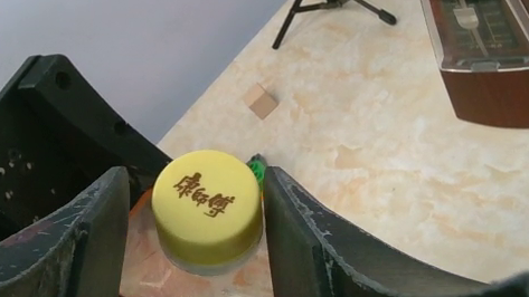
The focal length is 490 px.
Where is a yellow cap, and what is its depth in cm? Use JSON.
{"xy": [207, 199], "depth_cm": 12.7}
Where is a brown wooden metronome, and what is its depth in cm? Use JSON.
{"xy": [510, 24], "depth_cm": 34.1}
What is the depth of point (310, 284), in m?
0.084
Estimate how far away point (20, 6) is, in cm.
69.0
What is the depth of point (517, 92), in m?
0.372
